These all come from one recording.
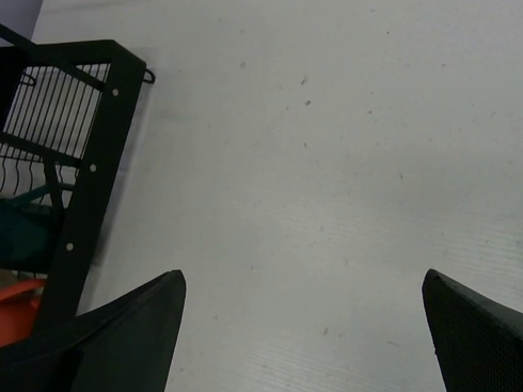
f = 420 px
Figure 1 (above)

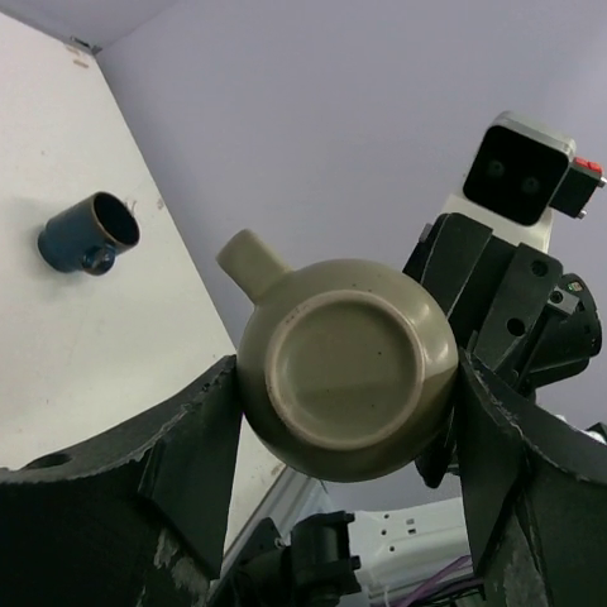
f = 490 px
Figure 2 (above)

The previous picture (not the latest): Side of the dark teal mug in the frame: left.
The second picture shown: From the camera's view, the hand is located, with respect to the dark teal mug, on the right.
